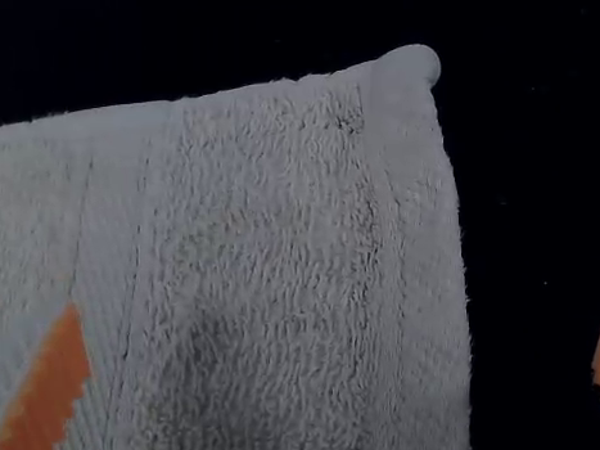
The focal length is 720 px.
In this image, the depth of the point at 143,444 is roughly 5 inches.
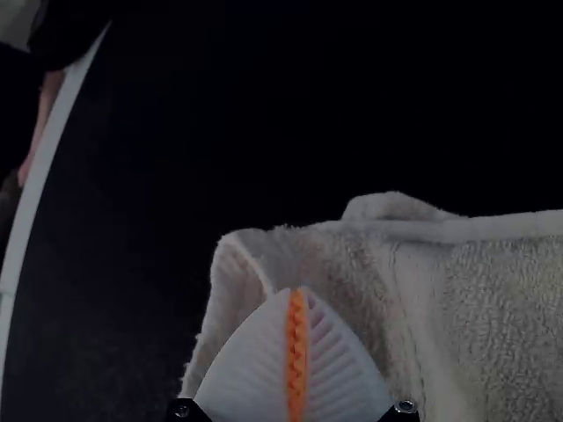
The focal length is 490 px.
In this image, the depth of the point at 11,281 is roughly 24 inches.
